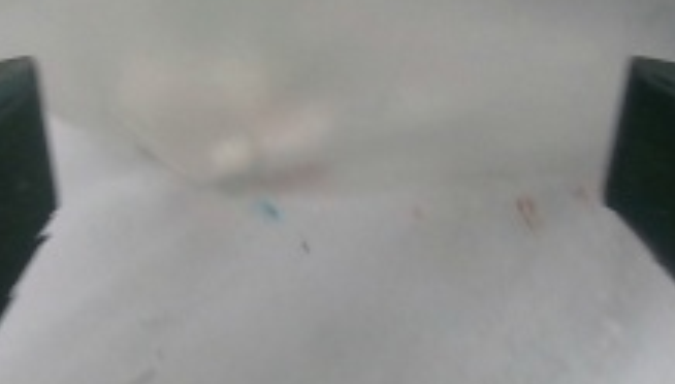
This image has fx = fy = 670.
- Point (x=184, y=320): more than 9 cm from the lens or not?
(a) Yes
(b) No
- a
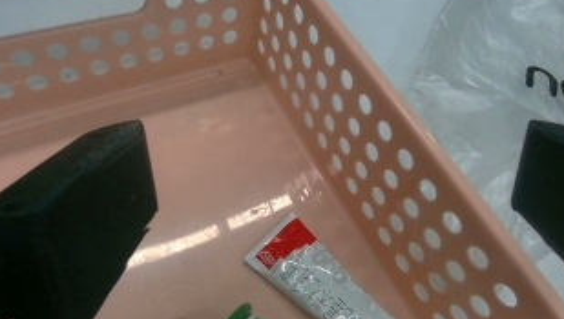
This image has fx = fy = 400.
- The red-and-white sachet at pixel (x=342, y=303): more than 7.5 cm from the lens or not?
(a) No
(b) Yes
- b
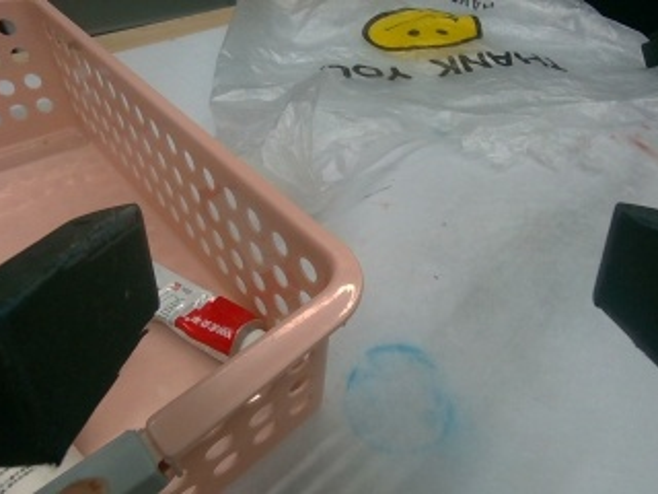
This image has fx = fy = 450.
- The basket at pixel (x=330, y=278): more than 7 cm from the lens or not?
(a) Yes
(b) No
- a
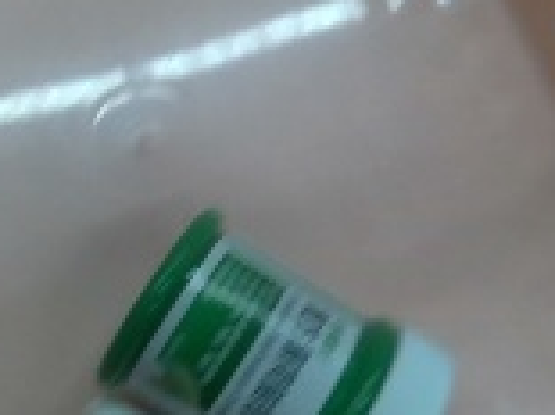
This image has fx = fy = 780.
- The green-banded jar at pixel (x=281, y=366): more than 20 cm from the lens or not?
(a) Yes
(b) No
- b
